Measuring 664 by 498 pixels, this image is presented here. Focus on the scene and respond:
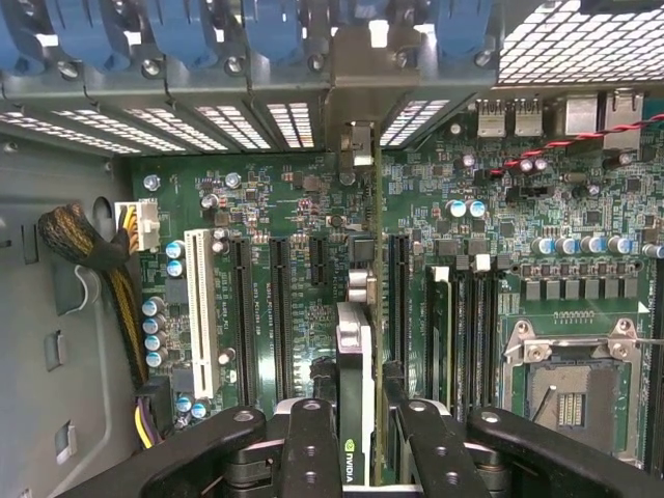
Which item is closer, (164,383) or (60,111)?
(60,111)

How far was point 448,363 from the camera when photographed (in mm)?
197

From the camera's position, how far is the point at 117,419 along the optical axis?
20.1 cm

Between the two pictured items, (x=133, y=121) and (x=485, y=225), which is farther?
(x=485, y=225)

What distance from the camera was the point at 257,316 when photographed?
0.217 metres

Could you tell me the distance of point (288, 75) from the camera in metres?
0.099

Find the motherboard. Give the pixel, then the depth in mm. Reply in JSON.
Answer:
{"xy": [258, 208], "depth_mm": 211}

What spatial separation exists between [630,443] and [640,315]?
73 millimetres

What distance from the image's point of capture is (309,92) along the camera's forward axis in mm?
105

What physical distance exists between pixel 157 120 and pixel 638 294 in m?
0.247

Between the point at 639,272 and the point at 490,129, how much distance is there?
116 mm

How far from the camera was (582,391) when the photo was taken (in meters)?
0.222

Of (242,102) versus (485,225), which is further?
(485,225)

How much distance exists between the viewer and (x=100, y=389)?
0.188 m

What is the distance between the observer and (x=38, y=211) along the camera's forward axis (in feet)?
0.494

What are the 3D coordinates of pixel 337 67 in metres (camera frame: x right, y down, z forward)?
(0.002, -0.045, 0.097)

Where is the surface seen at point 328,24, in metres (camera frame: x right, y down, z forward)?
(-0.001, -0.054, 0.096)

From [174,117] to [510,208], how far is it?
168 mm
